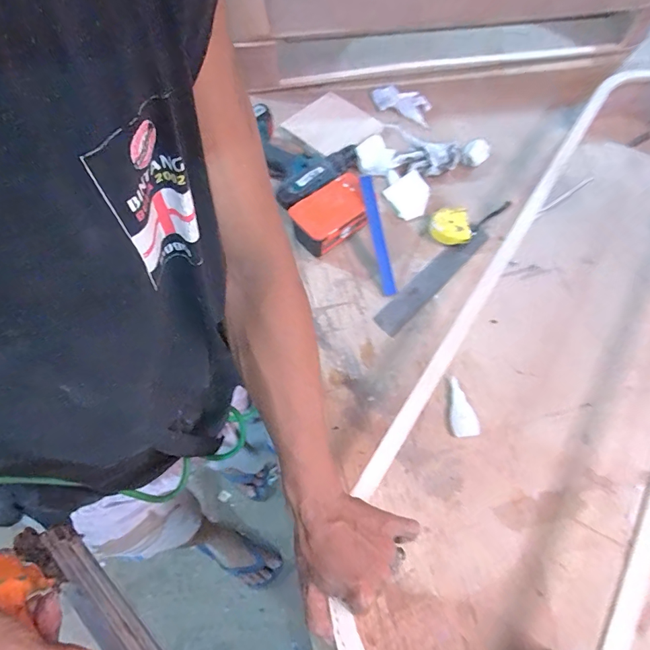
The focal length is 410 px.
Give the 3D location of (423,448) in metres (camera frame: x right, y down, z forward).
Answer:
(0.138, 0.173, 0.574)

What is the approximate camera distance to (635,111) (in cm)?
86.1

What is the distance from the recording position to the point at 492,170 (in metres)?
0.823

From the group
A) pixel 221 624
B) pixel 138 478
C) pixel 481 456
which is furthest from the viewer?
pixel 221 624

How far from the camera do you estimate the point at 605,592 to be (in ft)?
1.661

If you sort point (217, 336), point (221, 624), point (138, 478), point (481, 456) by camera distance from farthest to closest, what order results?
point (221, 624) → point (481, 456) → point (138, 478) → point (217, 336)

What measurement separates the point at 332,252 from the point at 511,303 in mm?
316

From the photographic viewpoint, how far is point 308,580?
0.391 metres

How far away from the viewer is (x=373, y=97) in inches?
34.84

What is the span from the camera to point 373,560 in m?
0.386

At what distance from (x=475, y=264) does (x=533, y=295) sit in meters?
0.109

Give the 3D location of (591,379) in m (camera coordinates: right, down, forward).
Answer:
(0.405, 0.083, 0.623)

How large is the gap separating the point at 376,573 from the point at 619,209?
32.12 inches

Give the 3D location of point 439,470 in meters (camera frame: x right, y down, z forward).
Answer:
(0.156, 0.200, 0.561)

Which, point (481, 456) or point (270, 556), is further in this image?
point (270, 556)

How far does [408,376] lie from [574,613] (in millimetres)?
345

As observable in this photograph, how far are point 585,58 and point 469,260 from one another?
631mm

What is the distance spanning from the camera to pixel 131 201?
23.1 cm

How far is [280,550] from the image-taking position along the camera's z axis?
46.59 inches

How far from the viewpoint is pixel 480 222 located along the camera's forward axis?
734 mm

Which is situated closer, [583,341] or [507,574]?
[507,574]

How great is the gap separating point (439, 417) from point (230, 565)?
87.1 cm

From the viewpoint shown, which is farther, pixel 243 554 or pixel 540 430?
pixel 243 554
